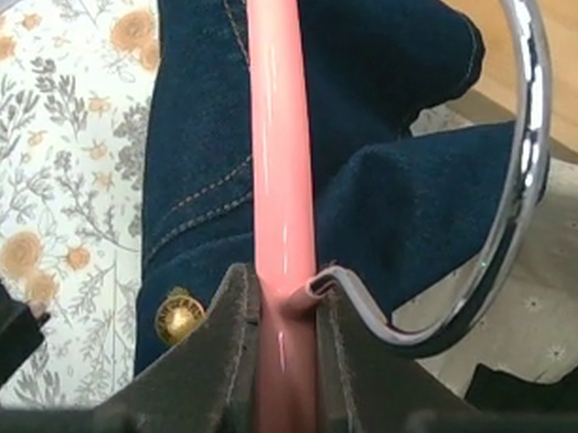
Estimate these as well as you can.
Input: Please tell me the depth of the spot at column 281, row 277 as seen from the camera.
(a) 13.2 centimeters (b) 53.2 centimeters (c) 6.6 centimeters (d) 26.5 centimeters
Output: (a)
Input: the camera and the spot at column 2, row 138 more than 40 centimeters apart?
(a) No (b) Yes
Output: (b)
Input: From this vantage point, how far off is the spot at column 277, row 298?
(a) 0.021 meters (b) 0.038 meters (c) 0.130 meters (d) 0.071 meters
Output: (c)
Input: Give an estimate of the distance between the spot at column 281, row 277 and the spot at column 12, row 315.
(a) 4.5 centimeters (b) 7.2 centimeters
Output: (a)
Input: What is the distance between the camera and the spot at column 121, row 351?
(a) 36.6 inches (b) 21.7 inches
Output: (b)
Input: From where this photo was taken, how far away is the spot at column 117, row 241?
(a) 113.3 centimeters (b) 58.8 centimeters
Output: (b)
